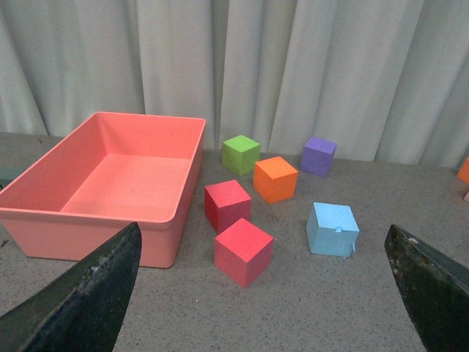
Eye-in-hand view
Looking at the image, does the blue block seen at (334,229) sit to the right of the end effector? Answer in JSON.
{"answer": true}
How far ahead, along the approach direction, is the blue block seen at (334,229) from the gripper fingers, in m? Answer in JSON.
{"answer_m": 0.257}
